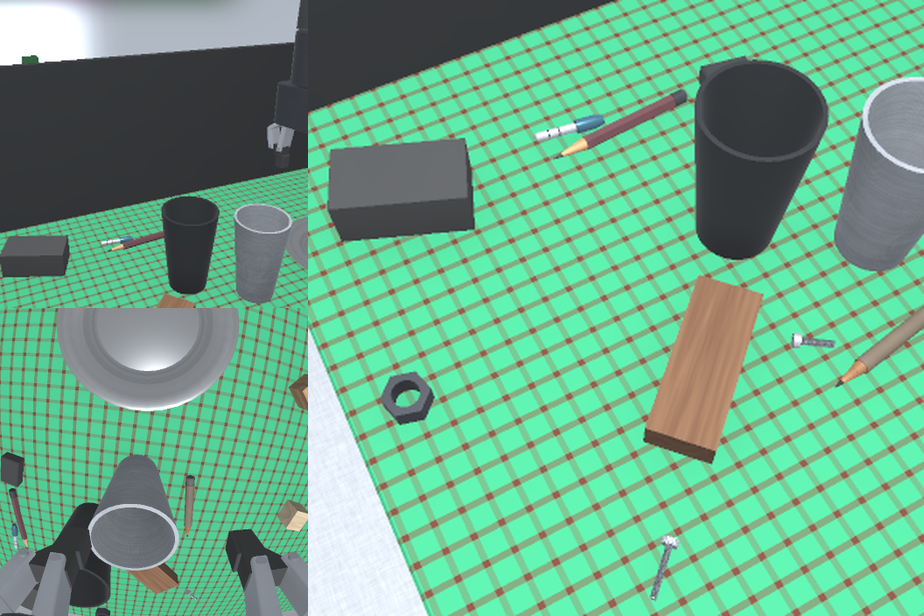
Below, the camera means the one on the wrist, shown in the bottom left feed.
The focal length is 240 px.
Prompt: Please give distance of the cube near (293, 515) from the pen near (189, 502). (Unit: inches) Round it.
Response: Roughly 6 in

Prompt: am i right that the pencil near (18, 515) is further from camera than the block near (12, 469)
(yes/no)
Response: Yes

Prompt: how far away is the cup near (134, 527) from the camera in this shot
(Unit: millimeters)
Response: Roughly 231 mm

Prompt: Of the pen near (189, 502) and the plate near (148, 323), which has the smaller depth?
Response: The plate

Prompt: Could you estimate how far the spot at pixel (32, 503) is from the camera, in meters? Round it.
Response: Roughly 0.29 m

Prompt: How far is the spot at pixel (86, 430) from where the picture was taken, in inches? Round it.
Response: Roughly 10 in

